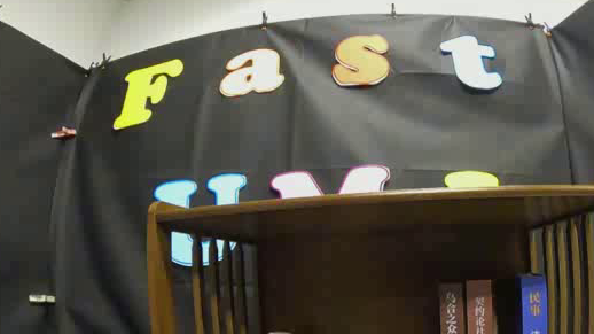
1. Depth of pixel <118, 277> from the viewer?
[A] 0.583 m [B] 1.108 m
B
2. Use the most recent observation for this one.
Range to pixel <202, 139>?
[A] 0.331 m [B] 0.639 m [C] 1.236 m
C
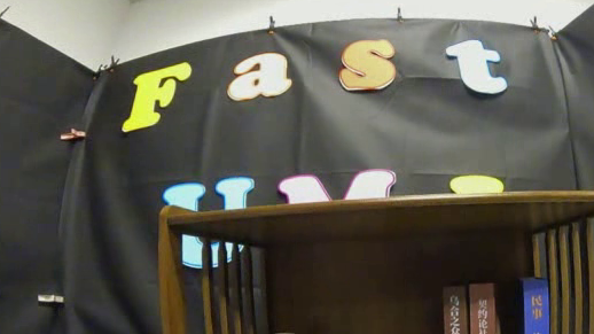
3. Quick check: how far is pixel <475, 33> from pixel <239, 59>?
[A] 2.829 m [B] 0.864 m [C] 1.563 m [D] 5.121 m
B
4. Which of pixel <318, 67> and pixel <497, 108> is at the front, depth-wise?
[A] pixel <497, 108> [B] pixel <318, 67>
A
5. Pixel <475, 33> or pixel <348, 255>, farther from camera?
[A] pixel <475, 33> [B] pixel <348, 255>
A
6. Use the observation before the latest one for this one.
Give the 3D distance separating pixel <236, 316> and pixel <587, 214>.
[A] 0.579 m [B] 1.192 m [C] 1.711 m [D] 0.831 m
A
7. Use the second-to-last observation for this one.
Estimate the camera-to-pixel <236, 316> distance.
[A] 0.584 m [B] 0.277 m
A
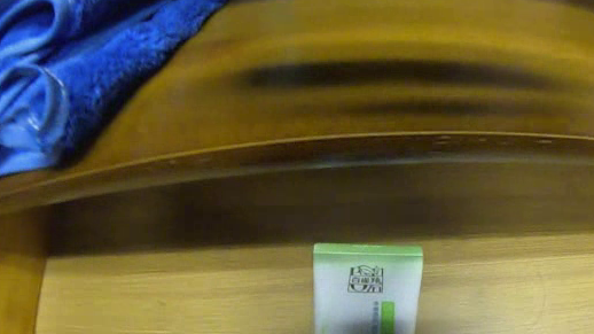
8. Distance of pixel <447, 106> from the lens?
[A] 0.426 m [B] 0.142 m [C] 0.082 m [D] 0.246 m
C
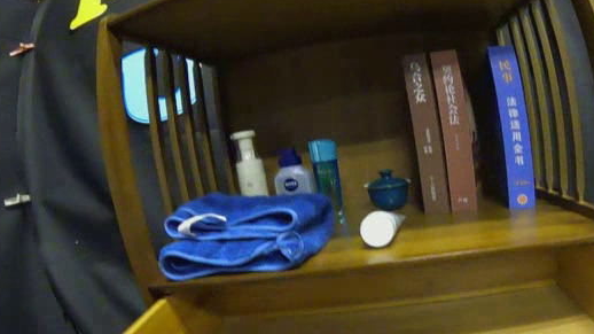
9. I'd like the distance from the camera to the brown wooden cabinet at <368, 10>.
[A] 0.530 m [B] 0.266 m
A
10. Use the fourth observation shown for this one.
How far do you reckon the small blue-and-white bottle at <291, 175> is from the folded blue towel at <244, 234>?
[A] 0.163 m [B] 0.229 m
B
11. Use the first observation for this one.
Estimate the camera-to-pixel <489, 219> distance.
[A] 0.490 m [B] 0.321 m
A
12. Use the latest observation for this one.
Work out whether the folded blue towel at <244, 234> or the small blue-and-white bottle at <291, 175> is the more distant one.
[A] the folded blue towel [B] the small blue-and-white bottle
B
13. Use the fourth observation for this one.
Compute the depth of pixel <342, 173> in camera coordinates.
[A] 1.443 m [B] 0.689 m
B
